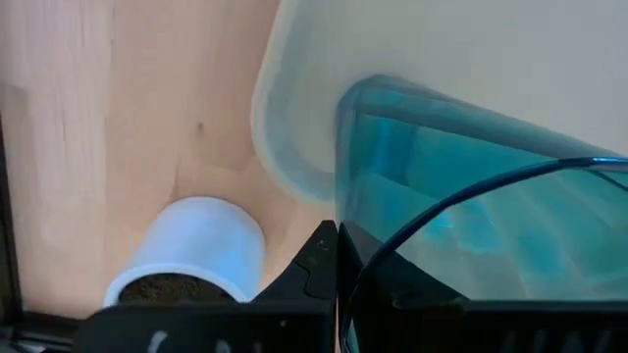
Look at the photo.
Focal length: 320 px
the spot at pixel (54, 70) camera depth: 19 cm
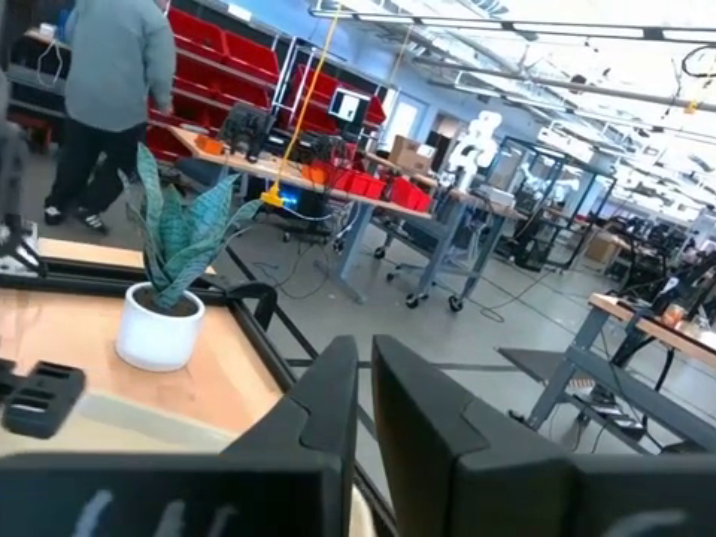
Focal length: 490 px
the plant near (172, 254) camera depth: 51 cm
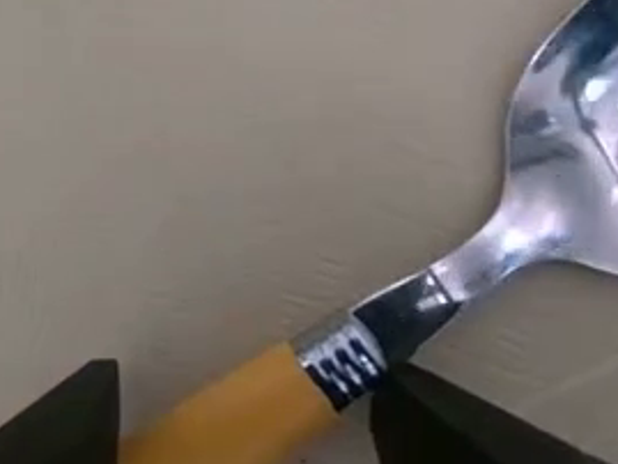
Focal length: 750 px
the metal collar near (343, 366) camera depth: 10 cm
